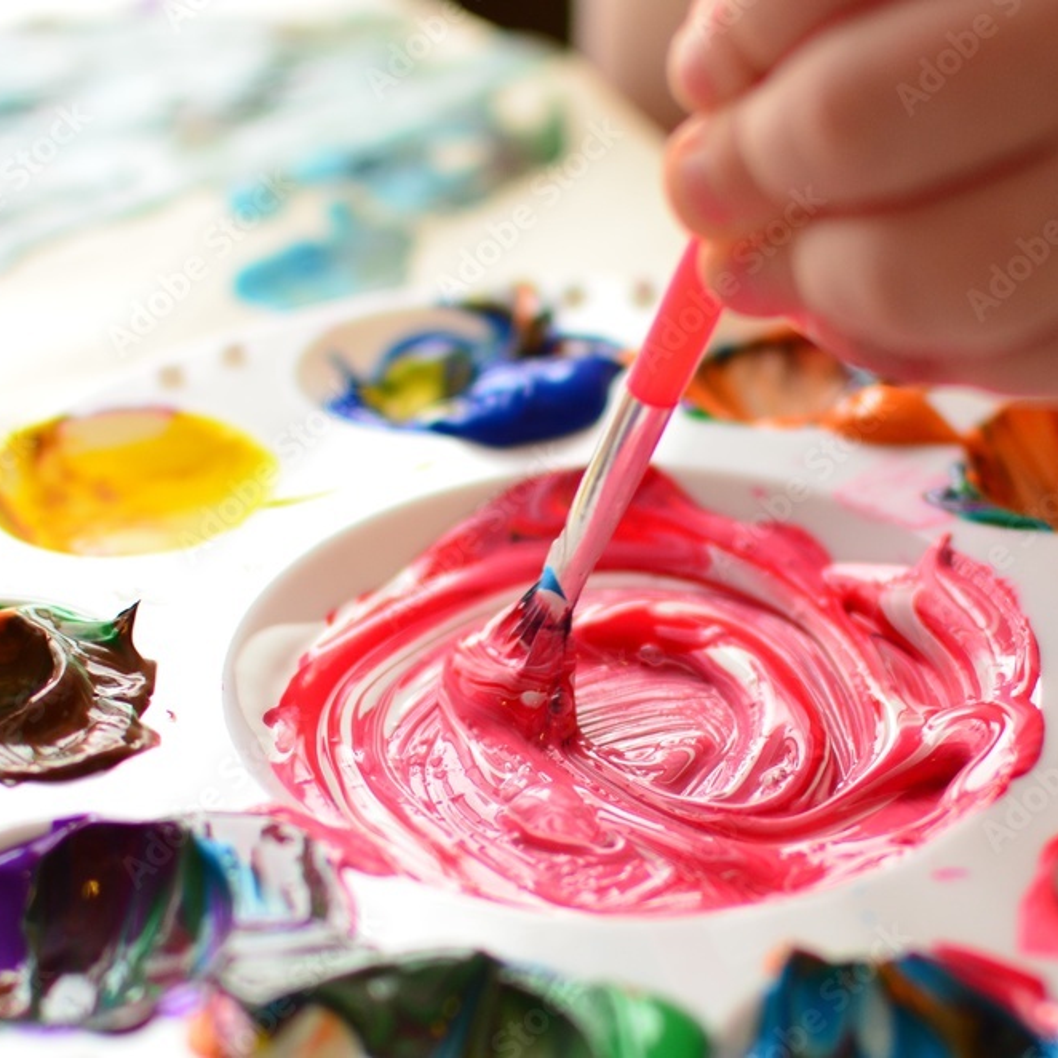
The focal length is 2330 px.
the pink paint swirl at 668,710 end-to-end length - 66 mm
